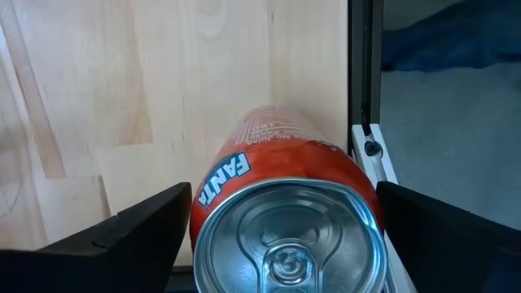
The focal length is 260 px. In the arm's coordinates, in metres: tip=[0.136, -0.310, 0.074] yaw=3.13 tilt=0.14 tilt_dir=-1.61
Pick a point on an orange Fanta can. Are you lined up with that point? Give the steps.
Orange Fanta can: pixel (277, 163)
Going straight down, the gripper lands at: (286, 194)
Error right in the image ≈ -0.006 m
Error up in the image ≈ 0.022 m
Image right, in the arm's axes = (cos(yaw), sin(yaw)) = (cos(3.13), sin(3.13)) = (-1.000, 0.012)
Image up, in the arm's axes = (-sin(yaw), cos(yaw)) = (-0.012, -1.000)
Move = error right * image right + error up * image up = -0.006 * (-1.000, 0.012) + 0.022 * (-0.012, -1.000) = (0.006, -0.022) m
New position = tip + move = (0.136, -0.310) + (0.006, -0.022) = (0.142, -0.332) m
Length of the move = sqrt(0.006^2 + (-0.022)^2) = 0.023 m
Lined up (within 0.02 m)? 0.023 >= 0.02, so no
